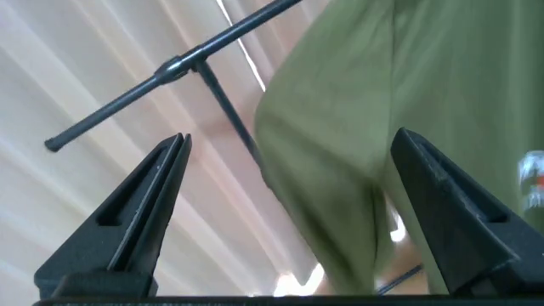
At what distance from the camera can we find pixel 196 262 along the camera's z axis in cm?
102.1

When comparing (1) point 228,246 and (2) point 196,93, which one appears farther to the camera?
(1) point 228,246

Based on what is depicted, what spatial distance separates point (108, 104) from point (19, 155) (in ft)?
1.47

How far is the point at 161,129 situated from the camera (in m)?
0.76

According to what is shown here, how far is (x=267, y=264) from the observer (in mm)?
1136

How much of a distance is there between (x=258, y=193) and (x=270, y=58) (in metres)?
0.45

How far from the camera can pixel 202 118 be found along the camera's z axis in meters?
0.76

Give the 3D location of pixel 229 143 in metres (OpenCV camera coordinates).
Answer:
(-0.118, -0.027, 0.832)

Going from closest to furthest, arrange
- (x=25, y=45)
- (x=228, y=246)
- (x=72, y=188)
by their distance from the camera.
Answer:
(x=25, y=45) < (x=72, y=188) < (x=228, y=246)

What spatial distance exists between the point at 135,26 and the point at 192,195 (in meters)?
0.50

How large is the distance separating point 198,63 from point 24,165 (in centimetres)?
61.6

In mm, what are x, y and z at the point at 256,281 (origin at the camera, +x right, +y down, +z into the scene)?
(-52, 544, 1158)

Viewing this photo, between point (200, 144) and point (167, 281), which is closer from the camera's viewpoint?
point (200, 144)

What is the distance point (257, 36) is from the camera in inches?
26.47

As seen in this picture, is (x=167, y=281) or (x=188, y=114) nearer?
(x=188, y=114)

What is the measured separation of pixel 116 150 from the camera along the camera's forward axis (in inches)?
29.70

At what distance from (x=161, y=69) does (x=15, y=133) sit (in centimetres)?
51.1

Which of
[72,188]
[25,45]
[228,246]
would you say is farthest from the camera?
[228,246]

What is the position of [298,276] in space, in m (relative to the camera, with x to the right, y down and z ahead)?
(0.130, 0.535, 1.186)

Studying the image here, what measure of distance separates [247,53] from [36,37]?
44.5cm

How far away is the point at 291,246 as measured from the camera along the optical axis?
3.636ft

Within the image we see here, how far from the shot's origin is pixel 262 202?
38.29 inches

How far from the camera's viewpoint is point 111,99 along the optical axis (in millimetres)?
667
